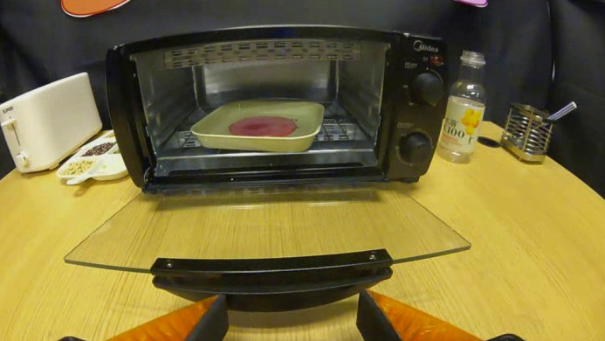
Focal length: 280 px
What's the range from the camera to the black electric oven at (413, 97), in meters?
0.240
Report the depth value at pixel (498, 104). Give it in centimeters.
65.1
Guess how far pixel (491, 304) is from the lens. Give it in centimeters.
15.7
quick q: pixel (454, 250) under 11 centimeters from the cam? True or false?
False.
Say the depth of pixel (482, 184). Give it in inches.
12.7
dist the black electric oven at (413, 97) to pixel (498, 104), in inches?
25.3
